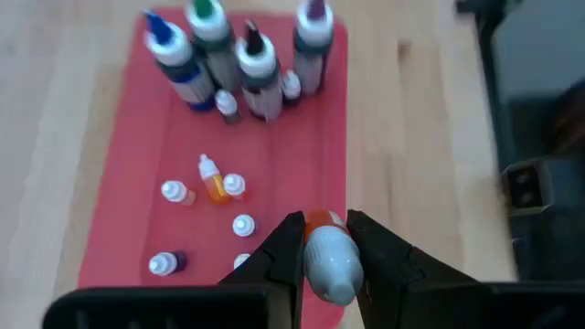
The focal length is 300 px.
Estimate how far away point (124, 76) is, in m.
0.33
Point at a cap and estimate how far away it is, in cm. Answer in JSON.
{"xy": [244, 225], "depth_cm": 26.4}
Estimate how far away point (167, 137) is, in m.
0.31
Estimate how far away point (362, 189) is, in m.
0.30
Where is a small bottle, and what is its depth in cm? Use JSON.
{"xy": [334, 270], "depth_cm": 7.3}
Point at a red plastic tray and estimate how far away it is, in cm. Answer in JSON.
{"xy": [285, 153], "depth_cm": 31.0}
